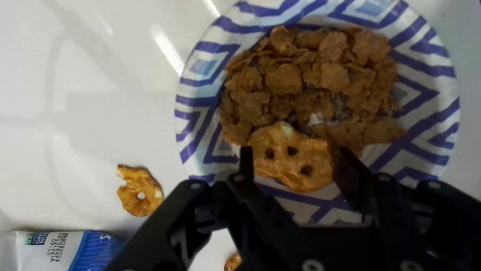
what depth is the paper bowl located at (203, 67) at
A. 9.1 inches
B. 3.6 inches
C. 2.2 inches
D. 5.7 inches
D.
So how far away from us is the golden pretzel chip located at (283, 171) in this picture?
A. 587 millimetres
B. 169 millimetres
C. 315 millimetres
B.
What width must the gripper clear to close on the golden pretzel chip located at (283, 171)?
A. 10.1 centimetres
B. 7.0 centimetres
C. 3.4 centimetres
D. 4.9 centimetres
C.
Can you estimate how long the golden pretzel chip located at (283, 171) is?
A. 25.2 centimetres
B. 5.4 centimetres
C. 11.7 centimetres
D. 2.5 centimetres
B.
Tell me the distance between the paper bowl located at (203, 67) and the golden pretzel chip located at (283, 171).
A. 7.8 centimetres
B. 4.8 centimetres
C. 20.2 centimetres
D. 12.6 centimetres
A.
